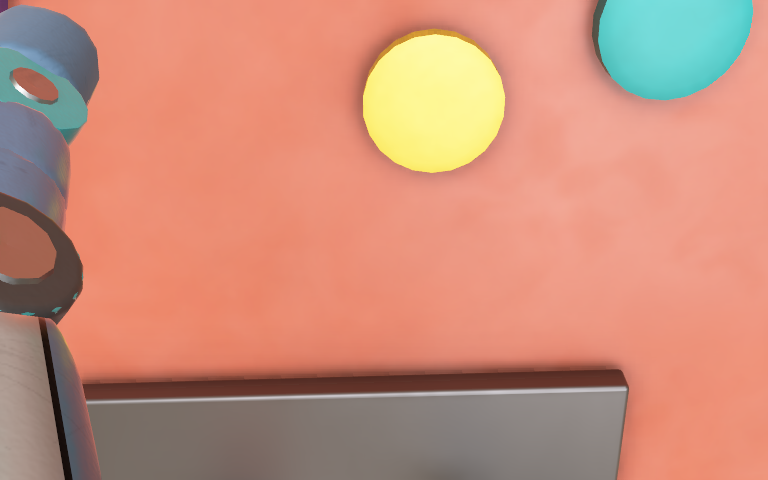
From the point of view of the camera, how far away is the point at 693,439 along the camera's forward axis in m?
0.294

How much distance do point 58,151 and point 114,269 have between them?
195mm

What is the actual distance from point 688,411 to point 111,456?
0.232m

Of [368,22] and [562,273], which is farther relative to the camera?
[562,273]

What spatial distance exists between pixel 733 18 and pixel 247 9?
0.142 meters

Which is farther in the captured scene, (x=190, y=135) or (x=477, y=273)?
(x=477, y=273)

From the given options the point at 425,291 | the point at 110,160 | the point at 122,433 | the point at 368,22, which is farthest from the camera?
the point at 122,433

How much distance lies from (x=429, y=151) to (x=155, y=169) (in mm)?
93

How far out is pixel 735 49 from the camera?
8.30 inches

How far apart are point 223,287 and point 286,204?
4.2cm

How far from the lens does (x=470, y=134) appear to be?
22.4cm

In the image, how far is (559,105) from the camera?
0.229 metres

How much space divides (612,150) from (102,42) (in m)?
0.166

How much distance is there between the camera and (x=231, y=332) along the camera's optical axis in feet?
0.900

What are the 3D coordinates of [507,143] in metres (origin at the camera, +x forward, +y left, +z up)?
(0.236, -0.040, 0.032)

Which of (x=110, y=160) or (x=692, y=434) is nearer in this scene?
(x=110, y=160)

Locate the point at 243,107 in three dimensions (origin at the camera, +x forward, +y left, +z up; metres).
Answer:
(0.232, 0.045, 0.043)

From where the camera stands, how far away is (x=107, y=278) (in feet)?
0.867

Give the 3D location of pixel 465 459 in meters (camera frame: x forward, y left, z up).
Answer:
(0.286, -0.032, -0.087)

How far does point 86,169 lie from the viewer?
0.244 metres

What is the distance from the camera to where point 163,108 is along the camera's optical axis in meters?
0.233

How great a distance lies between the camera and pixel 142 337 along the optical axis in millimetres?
276

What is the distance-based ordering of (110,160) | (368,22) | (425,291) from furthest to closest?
(425,291), (110,160), (368,22)
